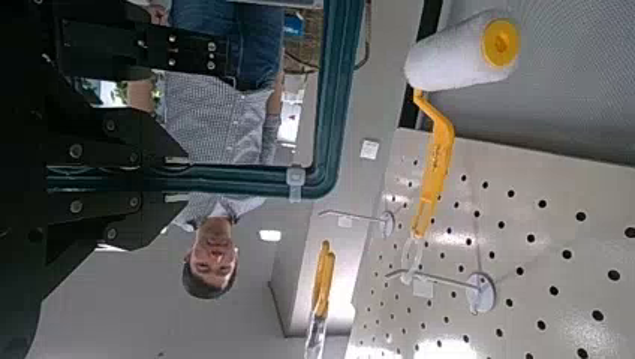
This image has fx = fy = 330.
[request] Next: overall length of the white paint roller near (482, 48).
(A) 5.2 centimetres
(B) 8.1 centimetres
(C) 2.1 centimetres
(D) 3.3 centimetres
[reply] (B)
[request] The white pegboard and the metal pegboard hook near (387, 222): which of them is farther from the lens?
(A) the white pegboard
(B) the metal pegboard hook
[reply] (B)
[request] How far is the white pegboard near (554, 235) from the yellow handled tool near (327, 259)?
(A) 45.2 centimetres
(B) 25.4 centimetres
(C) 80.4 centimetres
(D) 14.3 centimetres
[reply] (B)
